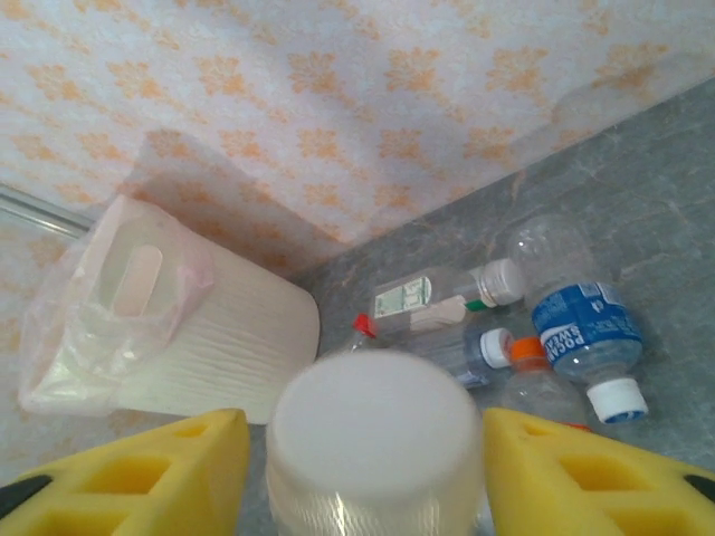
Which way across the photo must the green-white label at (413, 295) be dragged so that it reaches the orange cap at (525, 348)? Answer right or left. Right
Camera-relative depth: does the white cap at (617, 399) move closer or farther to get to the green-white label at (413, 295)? Farther
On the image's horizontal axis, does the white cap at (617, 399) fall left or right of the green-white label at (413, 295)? Right
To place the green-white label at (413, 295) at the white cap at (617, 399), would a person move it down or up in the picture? Down
